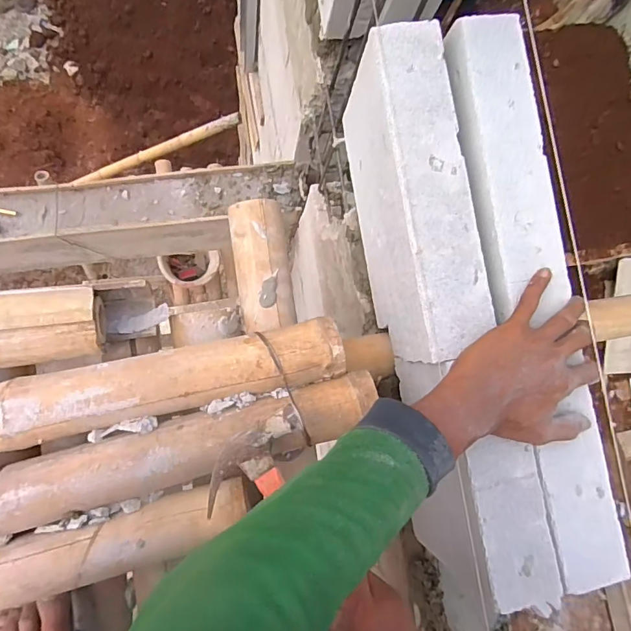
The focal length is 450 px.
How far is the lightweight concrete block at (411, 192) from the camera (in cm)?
54.3
